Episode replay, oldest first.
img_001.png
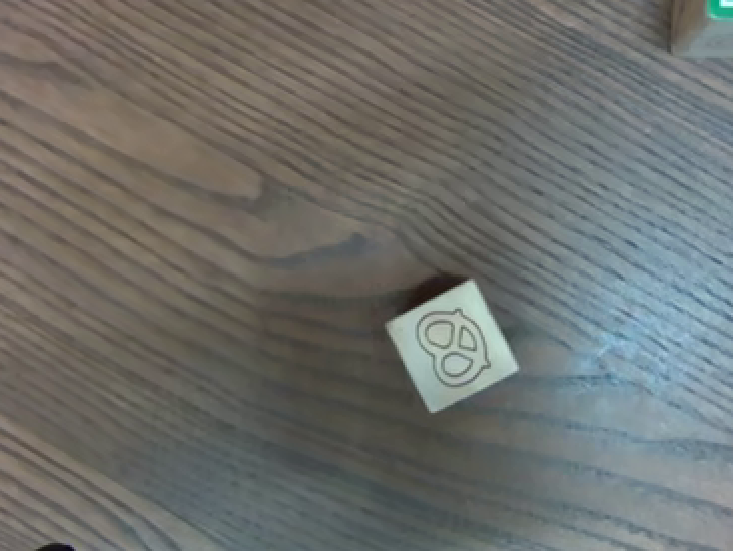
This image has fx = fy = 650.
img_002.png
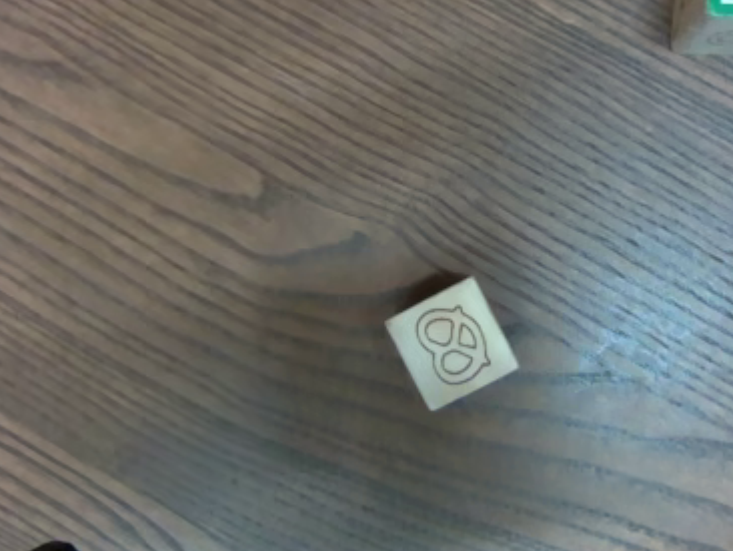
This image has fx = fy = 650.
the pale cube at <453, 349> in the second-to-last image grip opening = 2.9 cm
